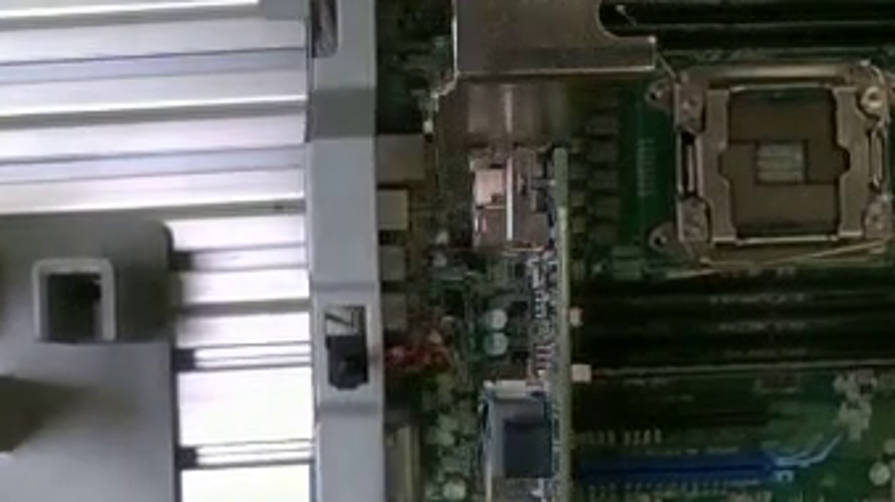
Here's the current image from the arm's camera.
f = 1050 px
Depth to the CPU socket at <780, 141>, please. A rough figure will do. Roughly 16 in from the viewpoint.
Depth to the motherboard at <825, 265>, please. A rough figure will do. Roughly 16 in from the viewpoint.
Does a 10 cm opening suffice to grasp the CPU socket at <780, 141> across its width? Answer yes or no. Yes.
